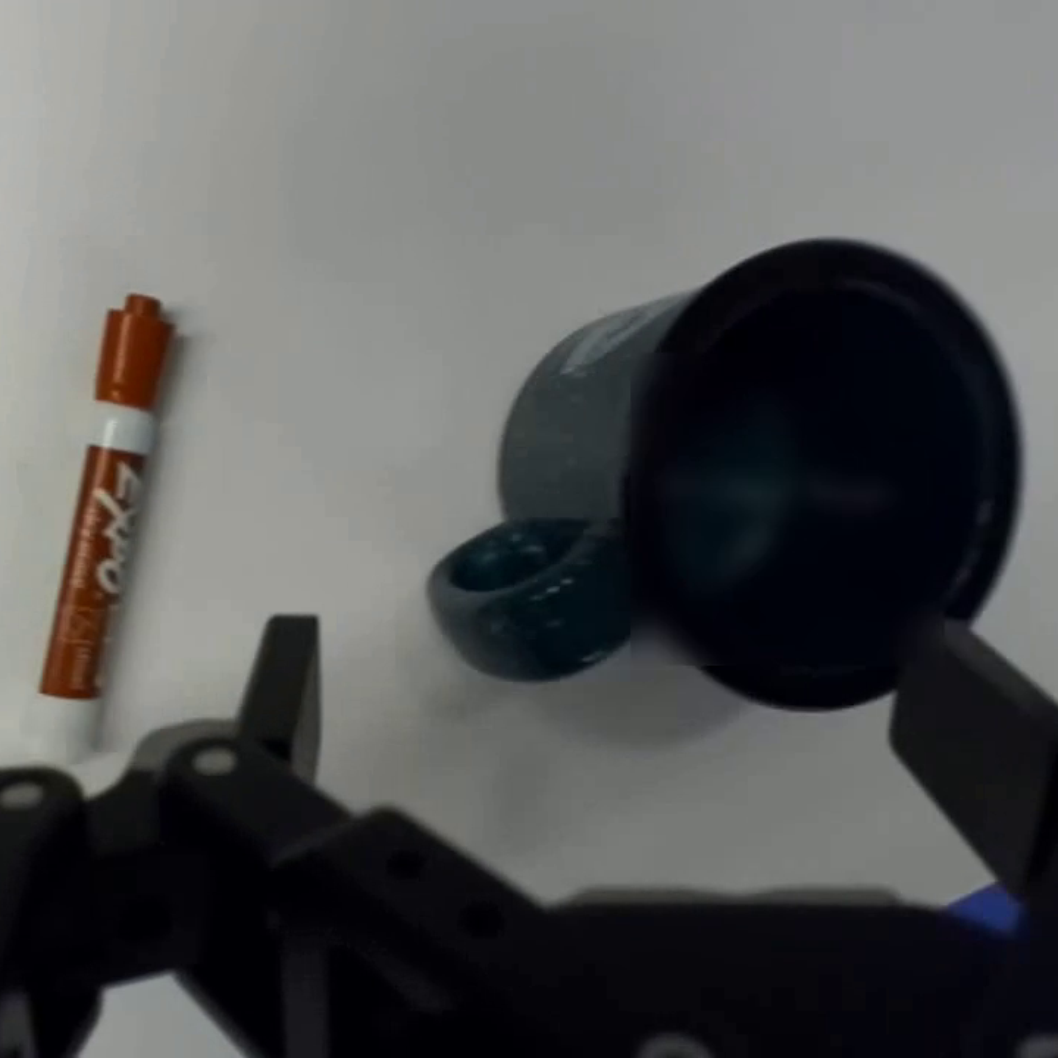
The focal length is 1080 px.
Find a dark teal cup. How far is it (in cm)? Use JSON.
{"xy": [764, 435], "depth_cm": 30.0}
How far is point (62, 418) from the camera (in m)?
0.281
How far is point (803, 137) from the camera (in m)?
0.330
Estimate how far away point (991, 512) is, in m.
0.249
